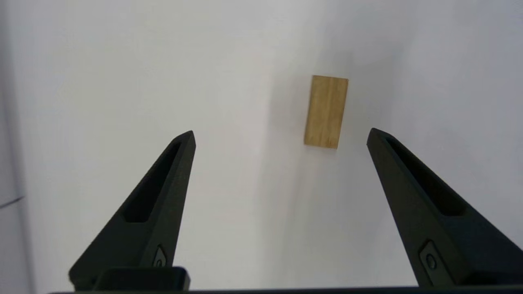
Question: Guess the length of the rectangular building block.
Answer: About 5.7 centimeters

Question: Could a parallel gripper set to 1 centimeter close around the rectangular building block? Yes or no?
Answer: No

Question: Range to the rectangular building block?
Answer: About 21.0 centimeters

